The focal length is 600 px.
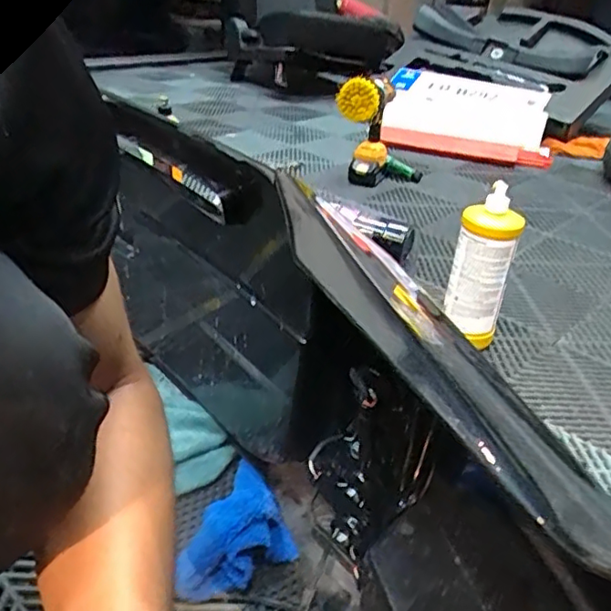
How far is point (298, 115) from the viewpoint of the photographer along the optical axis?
253.2 cm

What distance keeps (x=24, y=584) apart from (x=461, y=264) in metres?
0.69

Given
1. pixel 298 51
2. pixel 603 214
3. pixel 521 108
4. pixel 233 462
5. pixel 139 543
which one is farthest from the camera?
pixel 298 51

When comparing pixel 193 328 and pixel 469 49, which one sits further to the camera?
pixel 469 49

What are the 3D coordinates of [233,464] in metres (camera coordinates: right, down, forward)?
(-0.080, 0.176, 0.662)

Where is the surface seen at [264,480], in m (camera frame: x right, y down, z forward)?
(-0.043, 0.183, 0.627)

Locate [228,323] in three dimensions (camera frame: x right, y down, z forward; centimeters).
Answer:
(-7.5, 1.7, 58.0)

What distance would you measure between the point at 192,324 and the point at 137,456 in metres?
0.31

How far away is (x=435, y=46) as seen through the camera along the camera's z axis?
103.66 inches

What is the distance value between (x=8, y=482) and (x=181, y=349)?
468mm

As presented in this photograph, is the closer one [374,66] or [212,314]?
[212,314]

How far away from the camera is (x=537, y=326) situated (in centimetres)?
106.7

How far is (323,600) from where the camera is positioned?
536 millimetres

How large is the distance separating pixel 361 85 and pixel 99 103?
3.903 ft

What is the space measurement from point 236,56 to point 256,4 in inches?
9.33

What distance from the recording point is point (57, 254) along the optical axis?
0.877ft

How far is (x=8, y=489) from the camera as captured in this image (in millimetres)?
200

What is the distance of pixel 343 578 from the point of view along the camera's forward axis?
0.54 meters

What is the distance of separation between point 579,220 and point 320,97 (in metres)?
1.35

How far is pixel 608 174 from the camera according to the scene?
6.640 ft

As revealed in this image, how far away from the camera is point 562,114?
7.174 ft

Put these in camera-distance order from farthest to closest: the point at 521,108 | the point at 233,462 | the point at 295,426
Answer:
the point at 521,108 > the point at 233,462 > the point at 295,426
